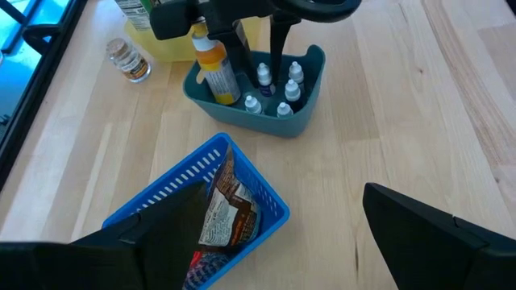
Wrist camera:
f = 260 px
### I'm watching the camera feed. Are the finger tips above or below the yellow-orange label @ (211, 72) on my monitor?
below

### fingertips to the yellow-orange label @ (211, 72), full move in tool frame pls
left: 0.068 m, then up: 0.035 m, then forward: 0.217 m

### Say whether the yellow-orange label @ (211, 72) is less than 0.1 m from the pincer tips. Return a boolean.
false

